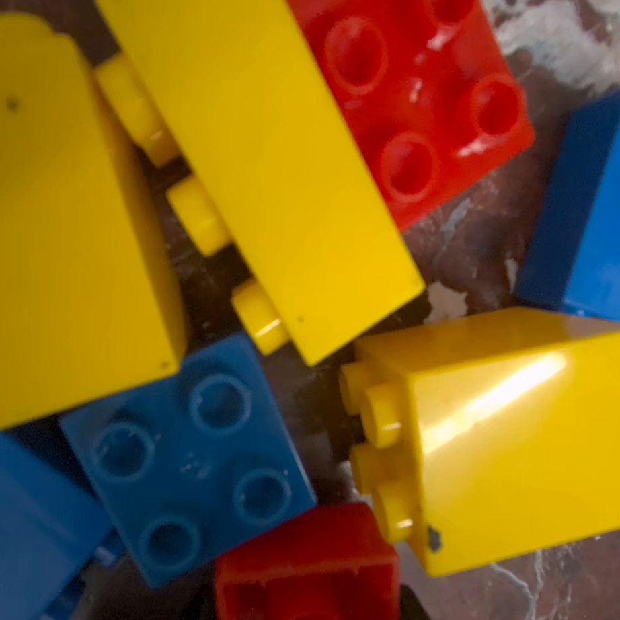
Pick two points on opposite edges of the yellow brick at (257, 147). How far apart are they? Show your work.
Real size ~ 2.3 cm
Endpoints: (174, 189), (337, 109)
Size in the image = sqrt((337 - 174)**2 + (189 - 109)**2) = 182 px
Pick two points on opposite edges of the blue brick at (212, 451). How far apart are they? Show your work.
Real size ~ 3.1 cm
Endpoints: (104, 503), (282, 419)
Size in the image = sqrt((282 - 104)**2 + (503 - 419)**2) = 197 px
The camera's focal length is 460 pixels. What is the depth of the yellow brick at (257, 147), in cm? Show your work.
Distance = focal length * real size / size in the image = 460 * 2.3 / 182 = 5.8 cm
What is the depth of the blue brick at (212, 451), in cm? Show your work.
Distance = focal length * real size / size in the image = 460 * 3.1 / 197 = 7.2 cm
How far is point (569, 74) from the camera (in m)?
0.09
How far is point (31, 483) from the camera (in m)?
0.07
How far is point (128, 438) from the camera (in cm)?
7.1
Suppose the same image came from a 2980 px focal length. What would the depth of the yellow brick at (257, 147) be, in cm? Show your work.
Distance = focal length * real size / size in the image = 2980 * 2.3 / 182 = 37.7 cm
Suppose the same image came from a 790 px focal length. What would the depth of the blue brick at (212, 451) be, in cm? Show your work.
Distance = focal length * real size / size in the image = 790 * 3.1 / 197 = 12.4 cm
